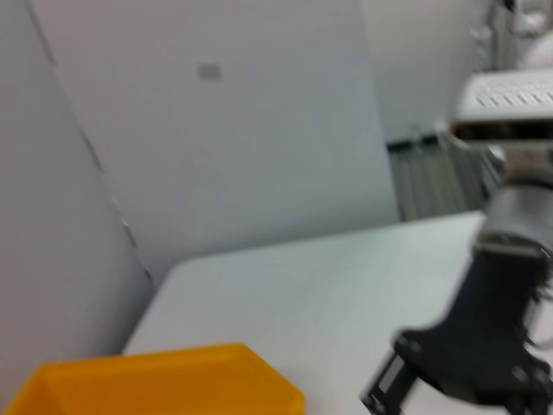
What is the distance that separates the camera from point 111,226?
0.757m

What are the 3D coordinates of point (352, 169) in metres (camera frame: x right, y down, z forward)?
(0.112, -0.056, 0.718)

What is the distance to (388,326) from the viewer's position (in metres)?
0.540

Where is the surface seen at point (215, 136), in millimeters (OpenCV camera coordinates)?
(-75, -100, 711)

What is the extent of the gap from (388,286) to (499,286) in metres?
0.312

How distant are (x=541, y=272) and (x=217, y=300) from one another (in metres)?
0.445

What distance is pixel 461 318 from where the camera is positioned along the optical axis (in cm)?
28.2

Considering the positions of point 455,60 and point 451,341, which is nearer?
point 451,341

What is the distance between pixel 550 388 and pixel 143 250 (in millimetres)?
649

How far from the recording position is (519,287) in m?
0.284

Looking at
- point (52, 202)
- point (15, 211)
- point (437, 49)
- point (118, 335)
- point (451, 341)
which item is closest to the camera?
point (451, 341)

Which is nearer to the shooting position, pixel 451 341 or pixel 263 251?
pixel 451 341

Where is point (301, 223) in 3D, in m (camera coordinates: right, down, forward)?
(0.046, 0.020, 0.765)

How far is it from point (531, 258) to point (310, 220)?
477mm

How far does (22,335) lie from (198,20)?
40.4 cm

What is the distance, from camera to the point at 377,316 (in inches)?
21.97

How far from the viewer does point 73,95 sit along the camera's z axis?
701mm

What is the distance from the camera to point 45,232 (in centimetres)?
59.1

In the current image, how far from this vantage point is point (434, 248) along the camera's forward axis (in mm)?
637

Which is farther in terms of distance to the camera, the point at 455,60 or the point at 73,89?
the point at 455,60

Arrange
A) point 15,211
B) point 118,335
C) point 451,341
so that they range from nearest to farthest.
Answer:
point 451,341 → point 15,211 → point 118,335

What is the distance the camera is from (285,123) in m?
0.694

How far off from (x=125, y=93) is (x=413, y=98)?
2116mm
